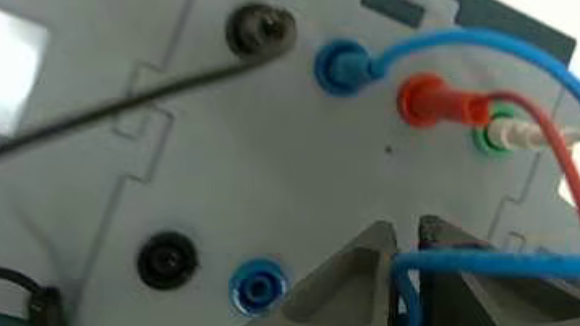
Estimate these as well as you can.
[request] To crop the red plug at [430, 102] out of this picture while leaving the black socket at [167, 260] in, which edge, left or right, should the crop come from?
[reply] Right.
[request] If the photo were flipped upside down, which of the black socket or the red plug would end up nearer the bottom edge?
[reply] The red plug.
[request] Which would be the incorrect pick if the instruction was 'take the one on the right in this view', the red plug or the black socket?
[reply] The black socket.
